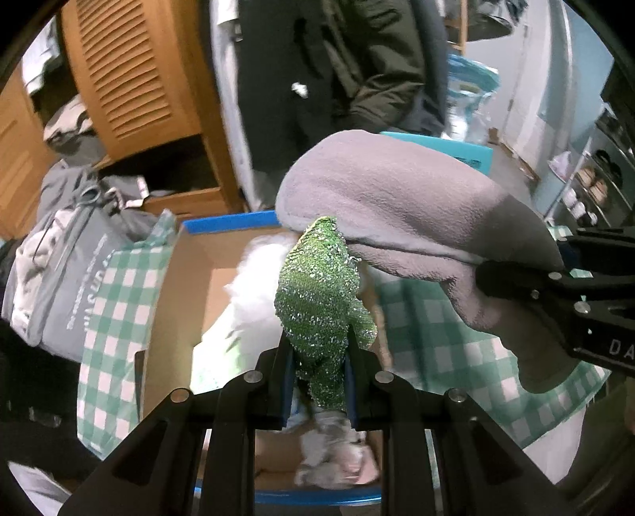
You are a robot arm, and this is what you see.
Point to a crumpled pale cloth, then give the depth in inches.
[337, 453], 6.8 in
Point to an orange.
There isn't an orange in this view.
